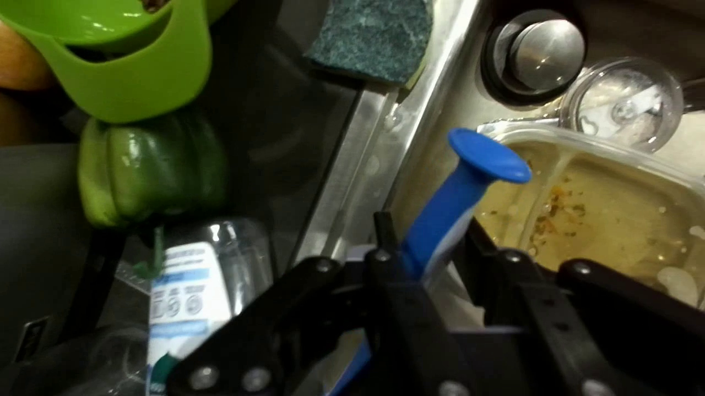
Consider the green bell pepper. Is the blue-and-white handle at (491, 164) to its right or its left in the image? -> right
If the robot picked up the food container at (608, 208), would it need to carry it left or right to reach the blue-and-white handle? -> left
The sponge stays where it is. Does the food container at (608, 208) need to move up or down in the image to get there? -> up
Would a person carrying the sponge over to the green bell pepper have to move it toward the right or the left side of the photo? -> left
